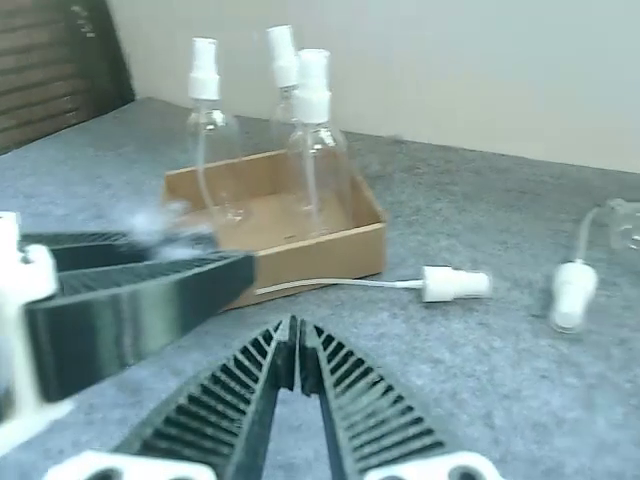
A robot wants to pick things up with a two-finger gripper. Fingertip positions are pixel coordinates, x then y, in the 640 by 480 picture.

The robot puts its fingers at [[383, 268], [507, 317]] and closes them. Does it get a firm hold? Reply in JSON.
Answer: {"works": false, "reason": "blocked"}

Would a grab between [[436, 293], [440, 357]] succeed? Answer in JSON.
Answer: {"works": false, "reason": "finger_hits_object"}

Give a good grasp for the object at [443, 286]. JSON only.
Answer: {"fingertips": [[452, 264], [460, 328]]}

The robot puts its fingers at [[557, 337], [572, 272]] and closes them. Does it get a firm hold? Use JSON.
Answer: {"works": true}

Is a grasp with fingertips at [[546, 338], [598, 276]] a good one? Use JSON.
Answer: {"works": true}

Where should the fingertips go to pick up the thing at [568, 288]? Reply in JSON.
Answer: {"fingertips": [[530, 292], [608, 315]]}

